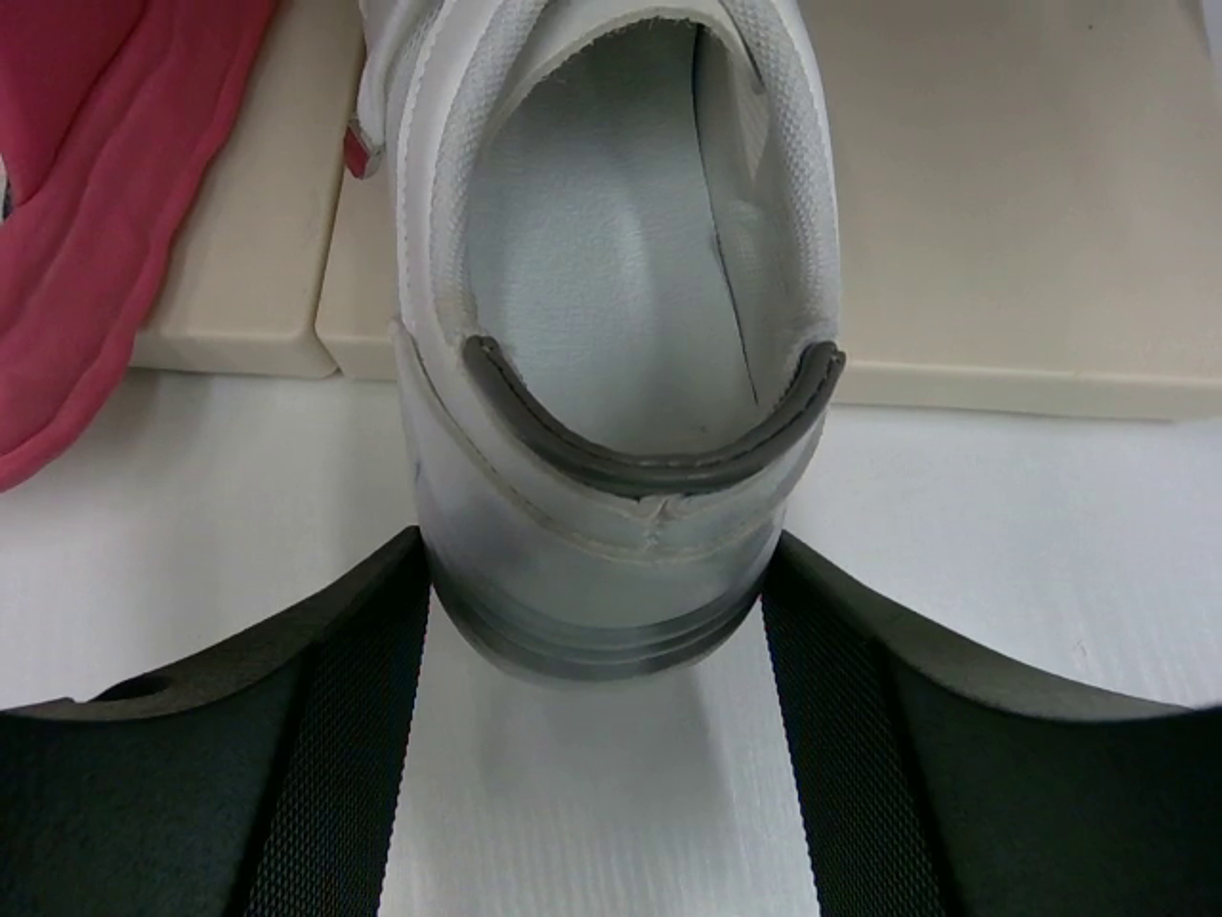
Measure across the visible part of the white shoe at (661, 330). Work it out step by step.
Physical span: about 6.8 cm
Endpoints: (396, 343), (835, 322)
Span in pixels = sqrt((835 - 396)^2 + (343 - 322)^2) = 440 px
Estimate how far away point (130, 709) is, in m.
0.066
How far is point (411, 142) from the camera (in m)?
0.108
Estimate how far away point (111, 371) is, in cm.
15.9
